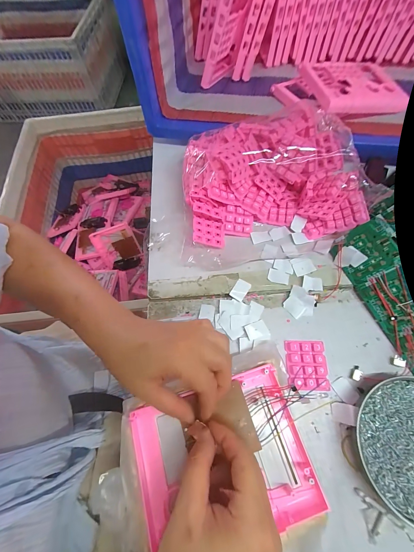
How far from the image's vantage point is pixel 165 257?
36.3 centimetres

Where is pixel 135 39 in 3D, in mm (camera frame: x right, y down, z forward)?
(-103, -338, 338)

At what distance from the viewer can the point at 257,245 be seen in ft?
1.193

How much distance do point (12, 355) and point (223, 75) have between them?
0.645 metres

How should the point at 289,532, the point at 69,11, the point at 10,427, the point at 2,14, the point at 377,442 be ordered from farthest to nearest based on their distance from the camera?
the point at 2,14, the point at 69,11, the point at 377,442, the point at 289,532, the point at 10,427

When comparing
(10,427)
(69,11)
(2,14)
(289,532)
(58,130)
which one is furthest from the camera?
(2,14)

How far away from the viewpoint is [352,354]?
0.306 metres

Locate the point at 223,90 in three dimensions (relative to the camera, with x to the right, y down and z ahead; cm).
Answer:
(3.4, -38.6, 49.1)

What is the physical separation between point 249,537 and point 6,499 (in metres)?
0.176

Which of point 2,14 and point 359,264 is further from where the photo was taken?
point 2,14

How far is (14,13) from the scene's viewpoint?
5.098ft

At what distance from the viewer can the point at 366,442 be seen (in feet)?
0.851

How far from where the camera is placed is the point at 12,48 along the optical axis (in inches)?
48.10

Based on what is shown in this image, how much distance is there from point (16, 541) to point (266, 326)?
11.66 inches

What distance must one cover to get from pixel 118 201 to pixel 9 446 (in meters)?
0.936

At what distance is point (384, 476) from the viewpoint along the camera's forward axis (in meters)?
0.243

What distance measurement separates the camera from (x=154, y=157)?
0.473 m

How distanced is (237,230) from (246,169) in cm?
9.2

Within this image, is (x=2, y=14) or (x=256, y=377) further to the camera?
(x=2, y=14)

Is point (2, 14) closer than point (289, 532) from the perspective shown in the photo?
No

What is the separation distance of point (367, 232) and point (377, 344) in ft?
0.492

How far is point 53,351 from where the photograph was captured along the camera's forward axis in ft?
1.133

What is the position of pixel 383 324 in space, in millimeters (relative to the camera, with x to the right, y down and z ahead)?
(234, 64, 312)
